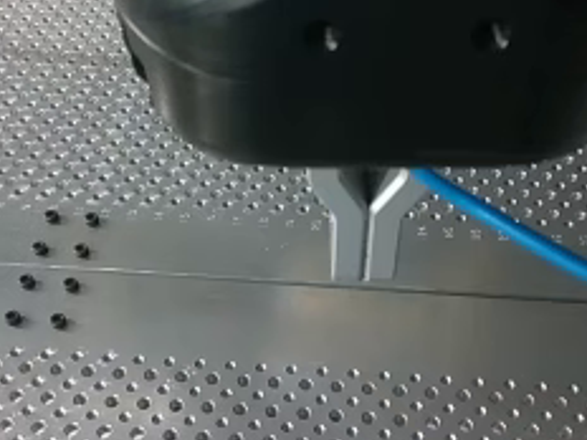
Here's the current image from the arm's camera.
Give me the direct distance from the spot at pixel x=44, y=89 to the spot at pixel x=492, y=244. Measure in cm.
approximately 40 centimeters
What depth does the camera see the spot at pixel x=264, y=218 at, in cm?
approximately 58 centimeters
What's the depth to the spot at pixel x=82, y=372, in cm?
approximately 50 centimeters
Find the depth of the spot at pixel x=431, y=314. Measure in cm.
approximately 53 centimeters
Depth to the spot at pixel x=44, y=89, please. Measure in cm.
approximately 68 centimeters
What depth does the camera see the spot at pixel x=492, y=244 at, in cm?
approximately 57 centimeters
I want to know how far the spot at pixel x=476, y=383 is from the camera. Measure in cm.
approximately 50 centimeters
